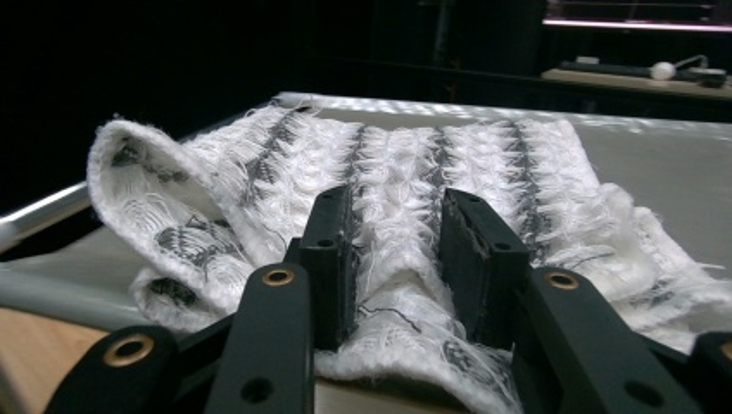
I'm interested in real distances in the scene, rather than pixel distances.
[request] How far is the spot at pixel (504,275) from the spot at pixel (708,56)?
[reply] They're about 173.9 centimetres apart.
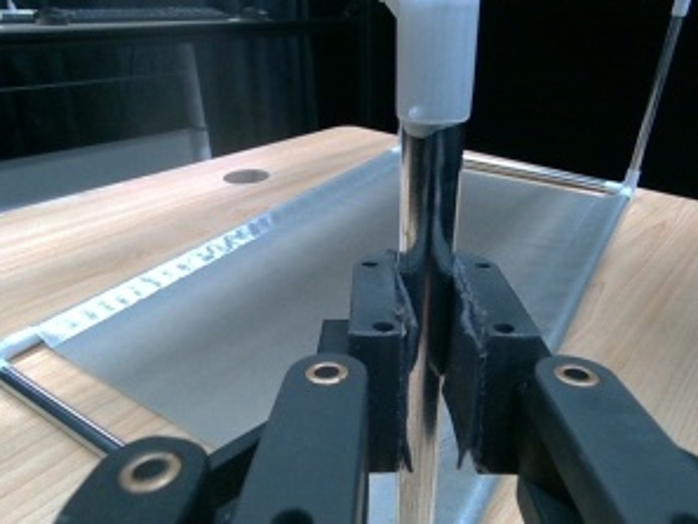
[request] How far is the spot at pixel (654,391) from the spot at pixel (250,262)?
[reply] They're about 27.9 centimetres apart.
